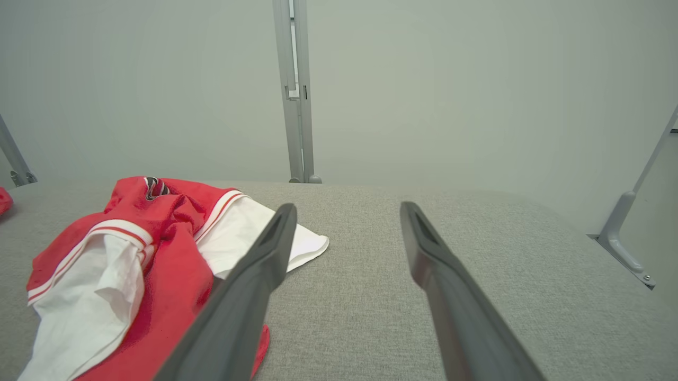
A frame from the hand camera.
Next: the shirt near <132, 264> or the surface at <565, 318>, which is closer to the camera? Going with the shirt near <132, 264>.
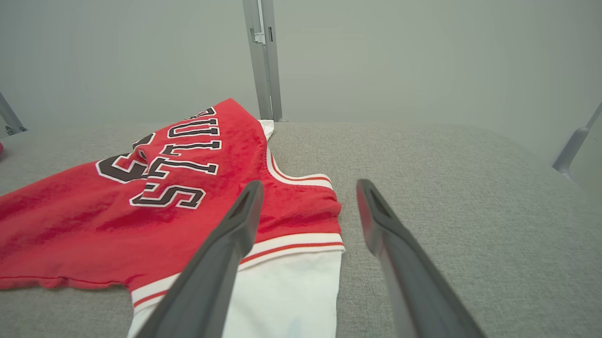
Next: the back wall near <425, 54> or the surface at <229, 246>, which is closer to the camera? Going with the surface at <229, 246>.
